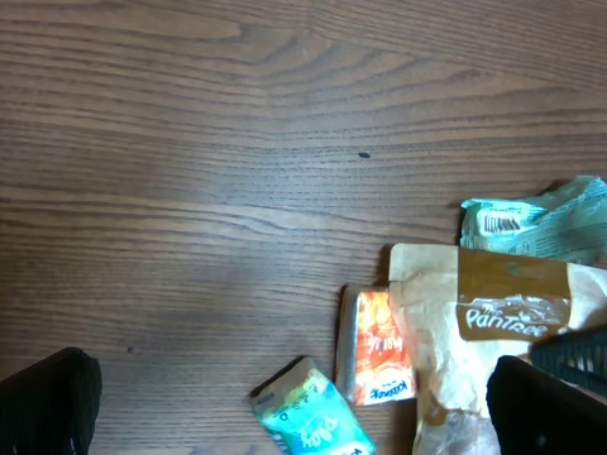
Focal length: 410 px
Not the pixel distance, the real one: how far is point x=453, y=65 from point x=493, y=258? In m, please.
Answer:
0.149
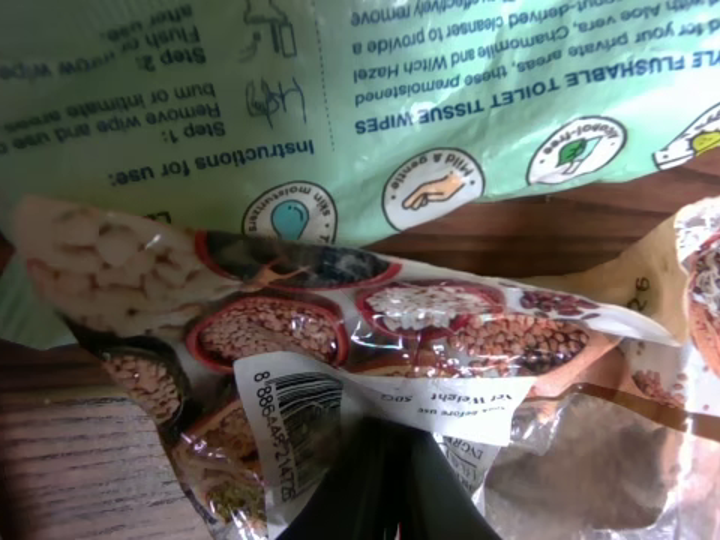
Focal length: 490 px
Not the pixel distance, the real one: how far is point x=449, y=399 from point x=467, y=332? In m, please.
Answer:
0.012
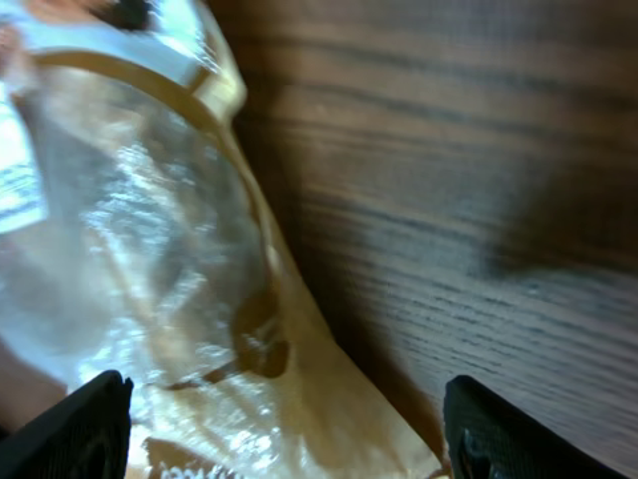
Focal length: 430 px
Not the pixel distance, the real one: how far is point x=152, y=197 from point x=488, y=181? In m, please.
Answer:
0.086
